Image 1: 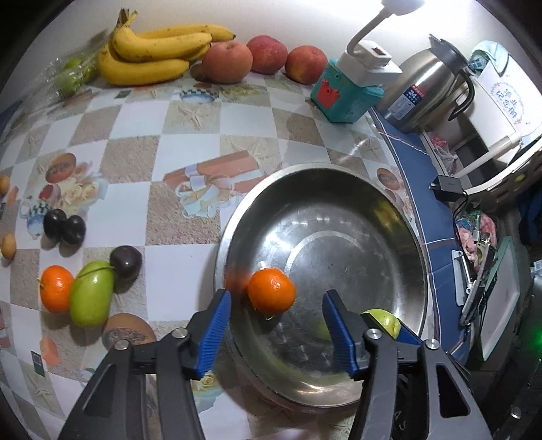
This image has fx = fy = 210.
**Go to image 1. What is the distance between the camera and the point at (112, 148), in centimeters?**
The depth is 15.7 cm.

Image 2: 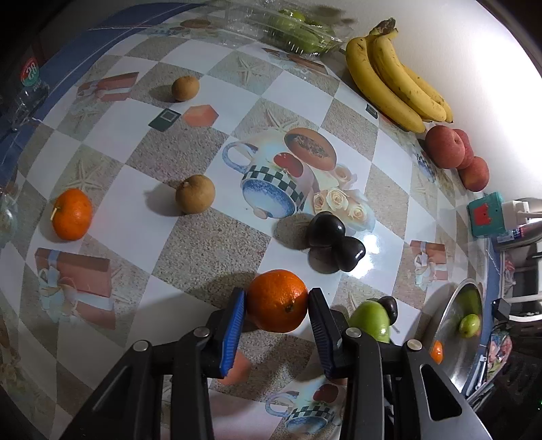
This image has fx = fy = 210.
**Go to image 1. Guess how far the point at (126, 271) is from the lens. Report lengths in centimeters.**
12.4 cm or so.

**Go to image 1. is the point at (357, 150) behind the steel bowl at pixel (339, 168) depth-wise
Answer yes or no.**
yes

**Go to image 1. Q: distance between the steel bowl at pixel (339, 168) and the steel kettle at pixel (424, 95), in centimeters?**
Around 34.4 cm, point to point.

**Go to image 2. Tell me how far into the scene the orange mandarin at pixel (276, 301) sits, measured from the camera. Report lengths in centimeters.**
Somewhere near 11.2 cm.

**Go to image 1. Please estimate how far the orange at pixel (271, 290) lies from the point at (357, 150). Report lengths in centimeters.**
Around 24.8 cm.

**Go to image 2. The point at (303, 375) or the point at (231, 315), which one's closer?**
The point at (231, 315) is nearer.

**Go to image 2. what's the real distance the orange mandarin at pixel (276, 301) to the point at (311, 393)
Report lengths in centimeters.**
Approximately 10.5 cm.

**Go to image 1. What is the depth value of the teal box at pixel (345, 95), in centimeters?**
Its depth is about 22.7 cm.

